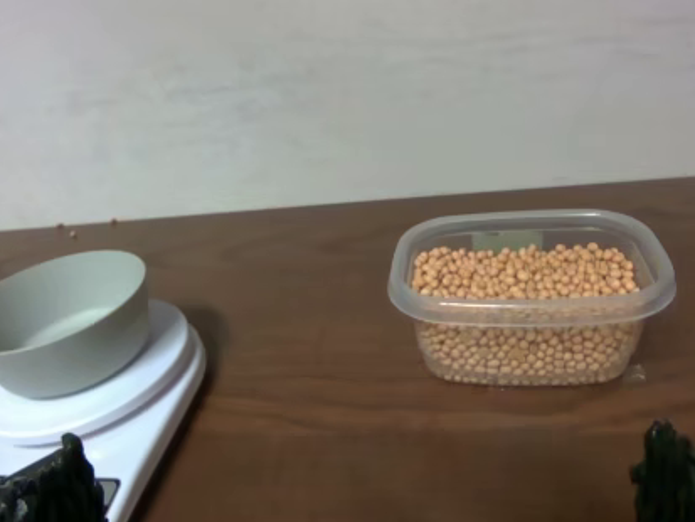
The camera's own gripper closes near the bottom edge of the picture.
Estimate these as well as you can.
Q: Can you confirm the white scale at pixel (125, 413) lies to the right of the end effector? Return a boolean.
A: False
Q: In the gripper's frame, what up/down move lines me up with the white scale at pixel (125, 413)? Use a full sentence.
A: In gripper coordinates, the vertical correction needed to align with the white scale at pixel (125, 413) is 124 mm down.
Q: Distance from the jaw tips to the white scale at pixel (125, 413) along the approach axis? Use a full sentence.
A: In the pointing direction, the distance still to close between the jaws and the white scale at pixel (125, 413) is 193 mm.
